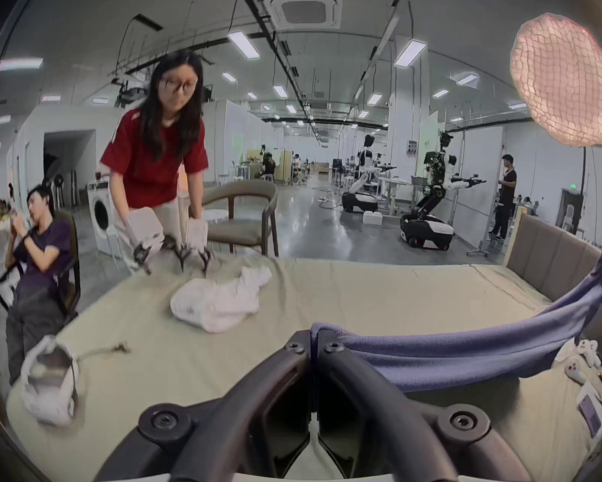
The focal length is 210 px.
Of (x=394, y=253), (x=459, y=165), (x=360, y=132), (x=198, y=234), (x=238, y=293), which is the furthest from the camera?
(x=360, y=132)

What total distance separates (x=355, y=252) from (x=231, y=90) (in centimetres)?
728.0

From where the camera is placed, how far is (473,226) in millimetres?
2440

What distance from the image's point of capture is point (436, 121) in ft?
9.206

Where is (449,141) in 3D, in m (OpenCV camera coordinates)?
(1.856, -1.269, 2.090)

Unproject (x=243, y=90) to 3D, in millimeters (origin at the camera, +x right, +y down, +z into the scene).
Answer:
(-2135, -5362, 6281)

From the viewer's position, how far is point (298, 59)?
5.513 m

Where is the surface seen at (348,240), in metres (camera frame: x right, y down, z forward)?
(0.604, -0.007, 2.688)

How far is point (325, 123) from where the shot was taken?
22.442 ft

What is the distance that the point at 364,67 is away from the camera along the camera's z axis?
5.236m

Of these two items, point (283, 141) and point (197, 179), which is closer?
point (197, 179)

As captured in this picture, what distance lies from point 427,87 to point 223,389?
704.5 cm

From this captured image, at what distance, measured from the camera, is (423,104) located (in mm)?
4481

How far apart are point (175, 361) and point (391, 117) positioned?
21.526ft

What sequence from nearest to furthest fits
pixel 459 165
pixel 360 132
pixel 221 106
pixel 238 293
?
pixel 238 293, pixel 459 165, pixel 221 106, pixel 360 132

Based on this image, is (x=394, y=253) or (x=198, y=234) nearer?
(x=198, y=234)

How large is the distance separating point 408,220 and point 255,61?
6700mm

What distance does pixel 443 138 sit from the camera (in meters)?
2.113

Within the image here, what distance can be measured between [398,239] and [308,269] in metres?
2.289

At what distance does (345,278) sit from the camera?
2.775 feet

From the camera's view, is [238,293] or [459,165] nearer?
[238,293]

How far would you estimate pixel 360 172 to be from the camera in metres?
3.872

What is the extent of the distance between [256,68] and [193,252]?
24.440ft
